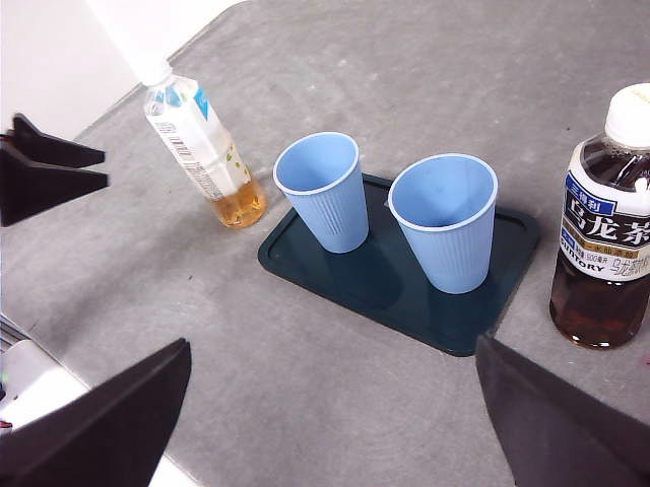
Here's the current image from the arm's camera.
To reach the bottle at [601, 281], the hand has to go right.
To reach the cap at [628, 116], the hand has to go right.
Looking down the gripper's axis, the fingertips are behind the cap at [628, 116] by 13 cm.
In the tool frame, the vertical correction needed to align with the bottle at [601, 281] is 6 cm down.
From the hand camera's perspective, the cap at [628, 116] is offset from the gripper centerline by 5 cm up.
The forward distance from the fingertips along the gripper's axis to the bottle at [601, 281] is 16 cm.
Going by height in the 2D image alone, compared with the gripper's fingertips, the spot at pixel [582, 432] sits lower.
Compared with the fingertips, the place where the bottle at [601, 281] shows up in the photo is higher.
